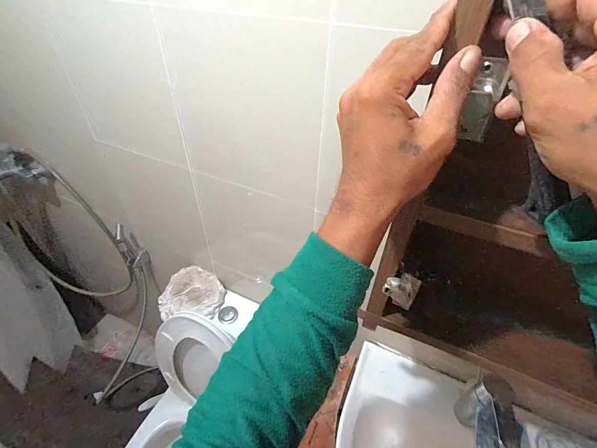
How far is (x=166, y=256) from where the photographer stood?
1.16 m

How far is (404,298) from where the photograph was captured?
39.4 centimetres

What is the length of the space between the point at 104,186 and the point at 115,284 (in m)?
0.89

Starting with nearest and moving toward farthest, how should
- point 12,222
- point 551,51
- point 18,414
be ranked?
point 551,51 < point 18,414 < point 12,222

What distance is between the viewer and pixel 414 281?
1.260 ft

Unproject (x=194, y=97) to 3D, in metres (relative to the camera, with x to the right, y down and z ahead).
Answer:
(-0.208, -0.252, 0.621)

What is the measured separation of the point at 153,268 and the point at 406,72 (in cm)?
109.3

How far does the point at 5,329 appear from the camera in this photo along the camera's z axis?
87.3cm

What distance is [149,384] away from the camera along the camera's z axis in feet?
4.25

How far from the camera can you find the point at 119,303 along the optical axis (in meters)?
1.50

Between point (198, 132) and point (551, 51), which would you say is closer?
point (551, 51)

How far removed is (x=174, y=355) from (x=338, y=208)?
2.516 feet

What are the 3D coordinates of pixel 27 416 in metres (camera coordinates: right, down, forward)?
(-0.692, 0.493, 0.791)

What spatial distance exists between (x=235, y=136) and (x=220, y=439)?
0.64 metres

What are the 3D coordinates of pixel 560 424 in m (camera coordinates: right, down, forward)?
(0.493, 0.376, 0.594)

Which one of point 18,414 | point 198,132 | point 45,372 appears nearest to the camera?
point 198,132

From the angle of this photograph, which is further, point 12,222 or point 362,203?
point 12,222

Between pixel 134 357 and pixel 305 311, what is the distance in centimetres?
136.5

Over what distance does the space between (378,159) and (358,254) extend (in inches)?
2.82

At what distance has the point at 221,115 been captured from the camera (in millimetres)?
684

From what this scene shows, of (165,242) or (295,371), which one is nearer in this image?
(295,371)

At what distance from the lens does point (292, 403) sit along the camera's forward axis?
0.23m

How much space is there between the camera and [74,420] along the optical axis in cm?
94.7
